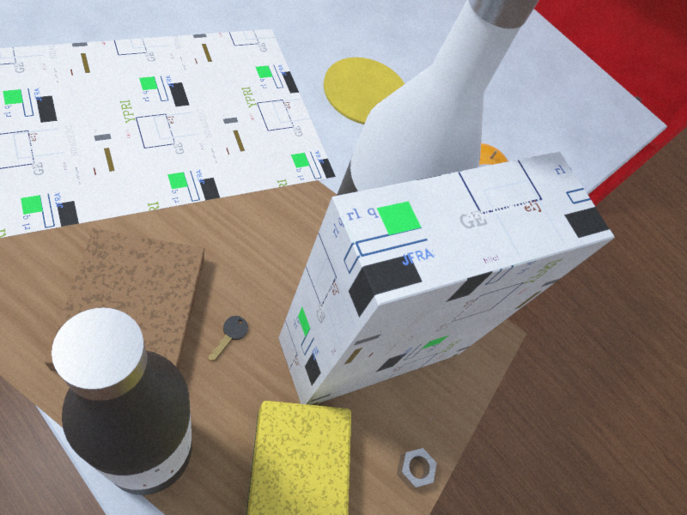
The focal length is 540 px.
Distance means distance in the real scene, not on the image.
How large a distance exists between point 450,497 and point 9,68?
104.8 centimetres

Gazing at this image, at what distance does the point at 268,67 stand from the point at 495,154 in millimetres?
263

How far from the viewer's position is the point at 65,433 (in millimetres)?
259

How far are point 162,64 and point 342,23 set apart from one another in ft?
0.734

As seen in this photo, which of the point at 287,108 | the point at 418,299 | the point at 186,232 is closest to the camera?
the point at 418,299

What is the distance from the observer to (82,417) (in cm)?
23.7

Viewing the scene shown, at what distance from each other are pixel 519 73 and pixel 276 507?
0.582 meters

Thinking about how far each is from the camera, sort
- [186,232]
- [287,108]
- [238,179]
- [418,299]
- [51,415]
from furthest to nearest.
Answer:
[287,108] → [238,179] → [186,232] → [51,415] → [418,299]

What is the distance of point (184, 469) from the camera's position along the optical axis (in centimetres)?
38.1

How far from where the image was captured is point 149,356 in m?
0.262

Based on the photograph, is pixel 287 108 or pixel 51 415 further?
pixel 287 108

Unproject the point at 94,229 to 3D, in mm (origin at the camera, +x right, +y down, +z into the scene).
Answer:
(-200, -22, 437)

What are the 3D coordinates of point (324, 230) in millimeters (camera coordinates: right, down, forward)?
(-10, -15, 293)

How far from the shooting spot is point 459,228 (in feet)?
0.917

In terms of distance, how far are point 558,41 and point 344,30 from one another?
30.6 centimetres

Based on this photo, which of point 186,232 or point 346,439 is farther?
point 186,232

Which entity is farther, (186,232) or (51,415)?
(186,232)

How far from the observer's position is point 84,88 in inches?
20.64

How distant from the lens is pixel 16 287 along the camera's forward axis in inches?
16.65

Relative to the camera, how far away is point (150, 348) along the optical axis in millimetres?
404

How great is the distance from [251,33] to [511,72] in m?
0.325

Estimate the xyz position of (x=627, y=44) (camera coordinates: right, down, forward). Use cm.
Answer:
(69.7, -52.4, 133.6)

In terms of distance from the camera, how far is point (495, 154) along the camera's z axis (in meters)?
0.509
